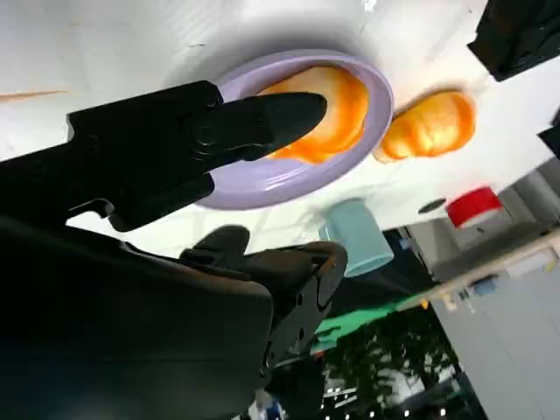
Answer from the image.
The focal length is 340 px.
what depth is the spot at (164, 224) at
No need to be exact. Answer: That's 39 centimeters.
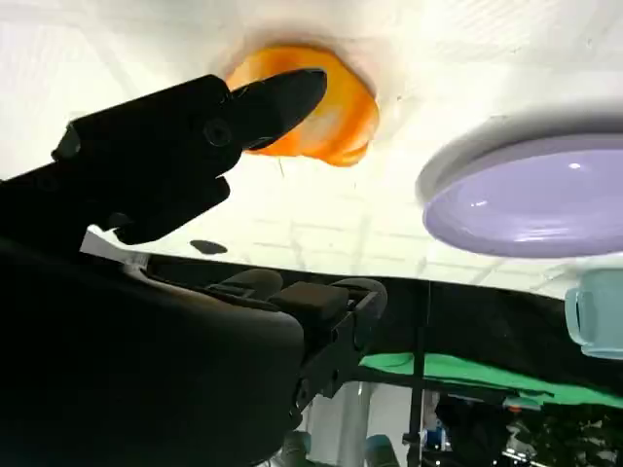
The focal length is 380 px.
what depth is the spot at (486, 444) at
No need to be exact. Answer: That's 302 centimeters.
